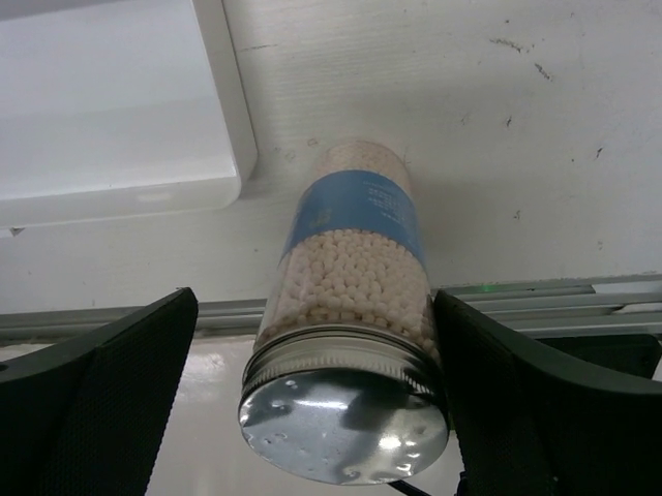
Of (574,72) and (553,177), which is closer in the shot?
(574,72)

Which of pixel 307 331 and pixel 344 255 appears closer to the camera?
pixel 307 331

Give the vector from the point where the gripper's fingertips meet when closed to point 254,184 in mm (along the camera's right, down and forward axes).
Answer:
(-38, -57, 83)

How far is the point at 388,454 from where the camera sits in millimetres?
111

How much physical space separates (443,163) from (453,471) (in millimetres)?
307

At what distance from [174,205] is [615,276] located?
10.60 inches

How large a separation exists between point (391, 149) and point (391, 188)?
4.8 cm

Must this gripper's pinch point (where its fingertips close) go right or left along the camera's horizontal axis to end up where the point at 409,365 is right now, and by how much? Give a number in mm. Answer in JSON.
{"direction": "right", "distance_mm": 26}

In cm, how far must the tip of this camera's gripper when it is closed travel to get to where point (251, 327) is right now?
16.7

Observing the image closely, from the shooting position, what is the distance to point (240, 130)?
20.3 centimetres

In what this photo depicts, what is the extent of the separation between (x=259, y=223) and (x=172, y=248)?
0.210 ft

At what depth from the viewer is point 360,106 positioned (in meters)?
0.204

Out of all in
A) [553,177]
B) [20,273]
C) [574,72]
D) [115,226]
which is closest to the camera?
[574,72]

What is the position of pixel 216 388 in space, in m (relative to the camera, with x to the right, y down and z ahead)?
(-0.096, 0.113, 0.339)

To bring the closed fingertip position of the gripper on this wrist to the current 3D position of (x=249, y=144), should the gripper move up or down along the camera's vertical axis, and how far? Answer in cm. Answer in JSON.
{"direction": "up", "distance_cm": 7.4}

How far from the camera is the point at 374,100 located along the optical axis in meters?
0.202

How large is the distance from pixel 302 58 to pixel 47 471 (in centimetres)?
18.4

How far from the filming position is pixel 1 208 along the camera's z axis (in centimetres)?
24.4

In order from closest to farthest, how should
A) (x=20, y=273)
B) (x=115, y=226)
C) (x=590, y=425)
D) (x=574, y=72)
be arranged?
1. (x=590, y=425)
2. (x=574, y=72)
3. (x=115, y=226)
4. (x=20, y=273)

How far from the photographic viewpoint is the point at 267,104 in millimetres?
207

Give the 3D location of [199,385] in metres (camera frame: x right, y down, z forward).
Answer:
(-0.111, 0.111, 0.339)

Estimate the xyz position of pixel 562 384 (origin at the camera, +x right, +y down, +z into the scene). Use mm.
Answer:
(39, 22, 68)

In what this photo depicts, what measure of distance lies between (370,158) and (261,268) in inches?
4.46

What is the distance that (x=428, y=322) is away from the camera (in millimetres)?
121

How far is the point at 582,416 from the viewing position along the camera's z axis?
0.062m

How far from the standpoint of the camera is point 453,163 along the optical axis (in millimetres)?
218

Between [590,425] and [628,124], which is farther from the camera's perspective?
[628,124]
